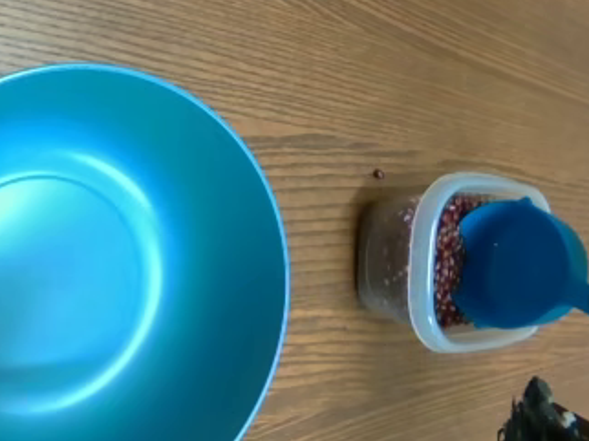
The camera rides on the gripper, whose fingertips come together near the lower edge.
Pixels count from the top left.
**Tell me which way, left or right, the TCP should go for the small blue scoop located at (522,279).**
Going by the photo, right.

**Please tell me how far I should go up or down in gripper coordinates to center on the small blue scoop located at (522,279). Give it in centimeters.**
It's 13.6 cm down in the gripper's frame.

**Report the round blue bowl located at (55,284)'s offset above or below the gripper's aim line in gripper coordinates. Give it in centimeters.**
You'd move 7.1 cm down.

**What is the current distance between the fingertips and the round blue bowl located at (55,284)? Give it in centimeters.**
I'd put it at 18.5 cm.

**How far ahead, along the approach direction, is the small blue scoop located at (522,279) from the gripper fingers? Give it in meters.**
Around 0.259 m to go.

